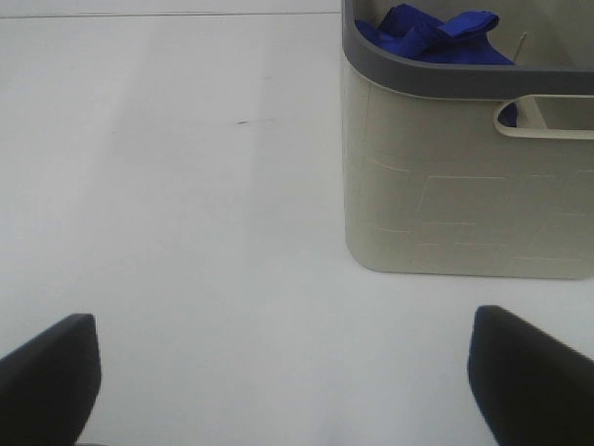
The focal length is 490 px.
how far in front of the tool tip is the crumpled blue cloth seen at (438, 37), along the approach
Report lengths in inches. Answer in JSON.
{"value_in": 15.1}
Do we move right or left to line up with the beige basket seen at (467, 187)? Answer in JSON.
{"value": "right"}
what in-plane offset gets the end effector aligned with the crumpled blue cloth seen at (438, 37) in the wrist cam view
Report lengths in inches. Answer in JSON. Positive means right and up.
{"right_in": 6.0, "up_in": 2.6}
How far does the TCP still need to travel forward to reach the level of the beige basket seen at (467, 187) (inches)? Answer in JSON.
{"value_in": 8.0}
